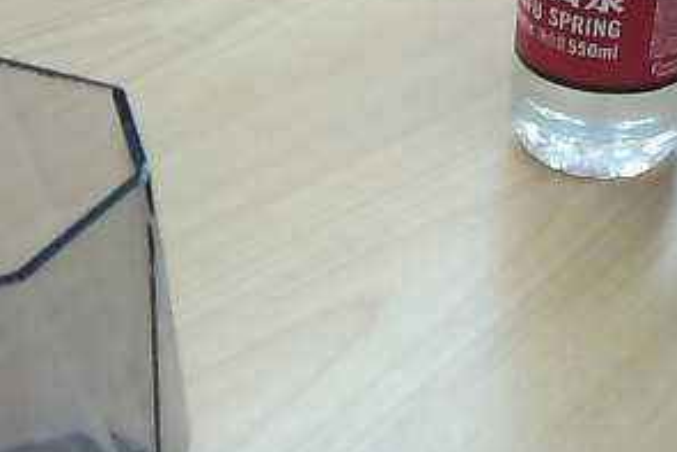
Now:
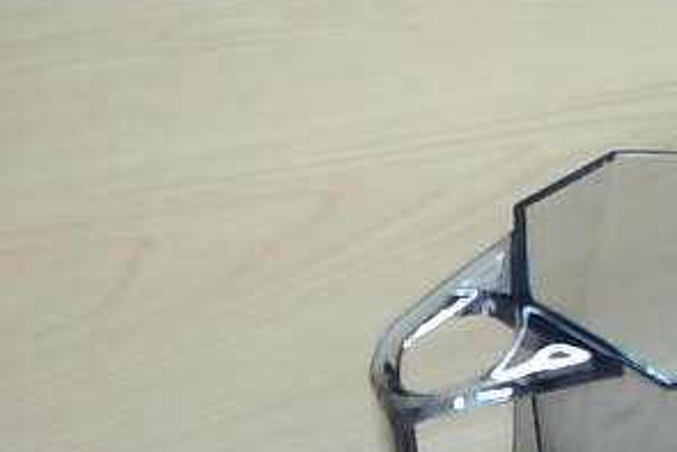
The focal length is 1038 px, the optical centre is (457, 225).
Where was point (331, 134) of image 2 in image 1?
out of view
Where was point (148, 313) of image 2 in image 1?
out of view
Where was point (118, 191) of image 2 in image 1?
out of view
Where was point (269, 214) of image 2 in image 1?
out of view
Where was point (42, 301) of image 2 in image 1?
out of view
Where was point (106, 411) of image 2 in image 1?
out of view
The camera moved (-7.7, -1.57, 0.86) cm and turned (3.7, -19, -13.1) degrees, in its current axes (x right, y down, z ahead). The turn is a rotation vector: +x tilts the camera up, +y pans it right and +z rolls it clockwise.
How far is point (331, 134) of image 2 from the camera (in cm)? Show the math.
Match in image 1: out of view, so can't triangulate
Depth by eye: about 44.7 cm
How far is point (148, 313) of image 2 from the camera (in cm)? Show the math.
Match in image 1: out of view, so can't triangulate
Depth by eye: about 34.4 cm
